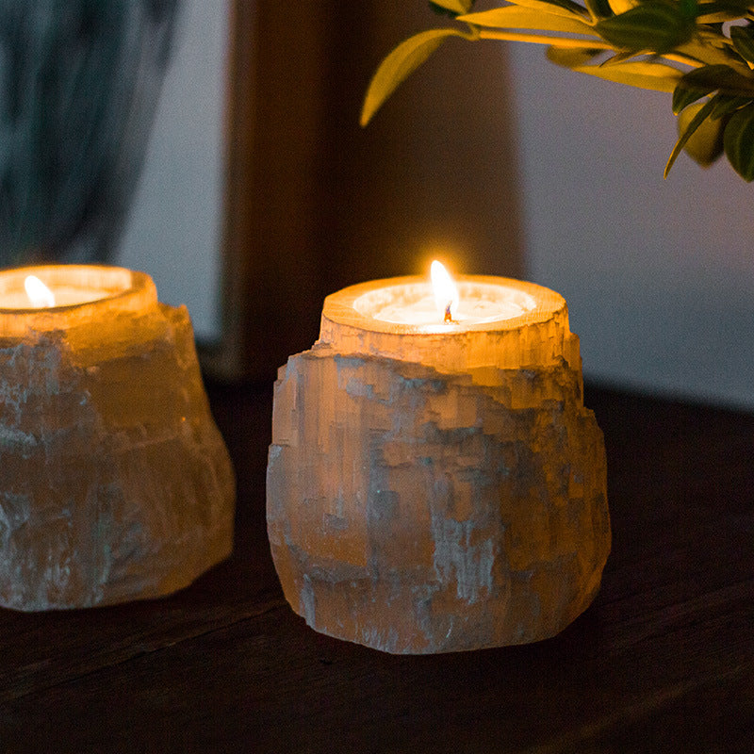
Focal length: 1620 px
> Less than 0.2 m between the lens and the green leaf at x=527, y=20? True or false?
false
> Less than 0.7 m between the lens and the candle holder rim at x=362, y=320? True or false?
true
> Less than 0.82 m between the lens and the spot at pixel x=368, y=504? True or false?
true
